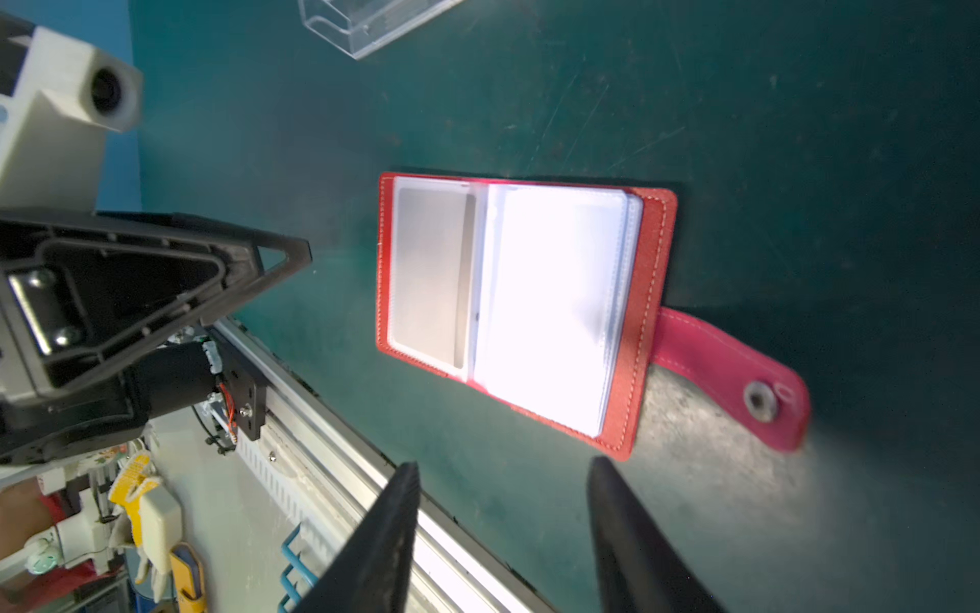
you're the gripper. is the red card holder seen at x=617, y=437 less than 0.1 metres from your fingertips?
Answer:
yes
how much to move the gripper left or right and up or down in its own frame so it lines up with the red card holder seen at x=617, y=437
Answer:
right 0.054 metres / down 0.027 metres
